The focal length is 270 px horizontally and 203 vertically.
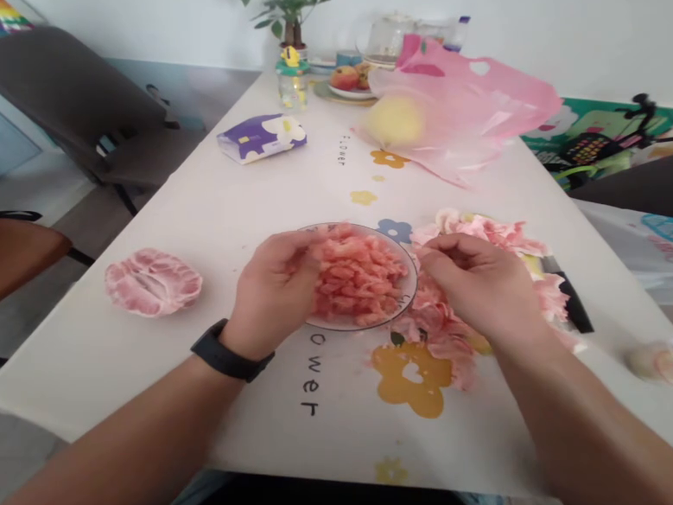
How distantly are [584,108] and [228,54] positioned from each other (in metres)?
1.477

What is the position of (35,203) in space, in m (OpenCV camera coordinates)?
(-1.462, -0.313, 1.212)

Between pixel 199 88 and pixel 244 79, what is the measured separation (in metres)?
0.230

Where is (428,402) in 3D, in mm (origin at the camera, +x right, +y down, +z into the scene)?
(97, 208, 312)

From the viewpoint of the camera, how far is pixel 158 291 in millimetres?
312

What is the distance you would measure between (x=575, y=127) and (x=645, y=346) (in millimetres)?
1451

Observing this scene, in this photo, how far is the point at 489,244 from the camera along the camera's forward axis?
23.3 centimetres

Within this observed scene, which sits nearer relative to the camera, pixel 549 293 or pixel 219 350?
pixel 219 350

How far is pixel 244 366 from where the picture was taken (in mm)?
229

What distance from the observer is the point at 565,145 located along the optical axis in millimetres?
1319

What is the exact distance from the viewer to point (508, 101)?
1.387 feet

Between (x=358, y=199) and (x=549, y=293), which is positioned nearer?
(x=549, y=293)

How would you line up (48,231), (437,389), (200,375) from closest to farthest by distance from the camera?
(200,375) → (437,389) → (48,231)

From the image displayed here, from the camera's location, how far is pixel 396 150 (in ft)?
1.799

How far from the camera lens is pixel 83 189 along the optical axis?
4.516ft

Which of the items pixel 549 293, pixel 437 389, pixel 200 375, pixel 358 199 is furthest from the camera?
pixel 358 199

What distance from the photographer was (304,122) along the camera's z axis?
0.686 metres

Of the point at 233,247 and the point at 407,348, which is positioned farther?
the point at 233,247

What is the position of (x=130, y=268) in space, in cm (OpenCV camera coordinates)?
(-25.1, 2.5, 32.0)

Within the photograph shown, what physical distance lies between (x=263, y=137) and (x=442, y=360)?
58.2 centimetres

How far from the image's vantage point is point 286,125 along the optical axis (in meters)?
0.537

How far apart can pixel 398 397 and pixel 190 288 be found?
0.283 meters

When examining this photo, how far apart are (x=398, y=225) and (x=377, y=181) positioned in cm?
14.8
